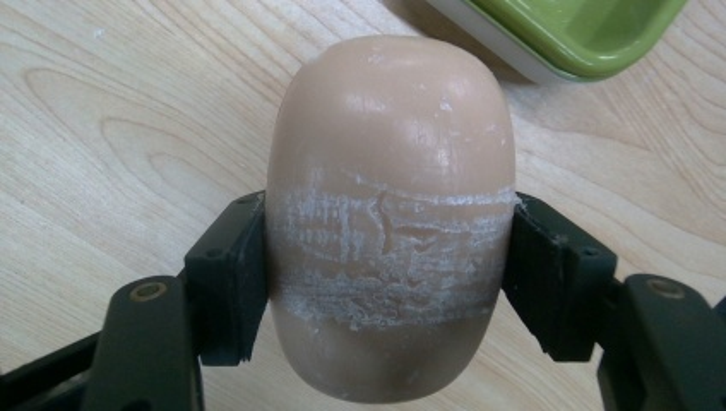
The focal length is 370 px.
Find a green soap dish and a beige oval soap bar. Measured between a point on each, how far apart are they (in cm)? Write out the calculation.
Green soap dish: at (591, 26), depth ≈ 13.7 cm
Beige oval soap bar: at (391, 197), depth ≈ 7.0 cm
Offset in the image plane ≈ 10.3 cm
Depth offset = 13.7 - 7.0 = 6.7 cm
Distance = sqrt(offset in the image plane^2 + depth offset^2) = sqrt(10.3^2 + 6.7^2) = 12.3 cm
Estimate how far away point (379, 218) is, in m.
0.071
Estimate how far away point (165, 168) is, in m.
0.151
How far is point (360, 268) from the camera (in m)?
0.074
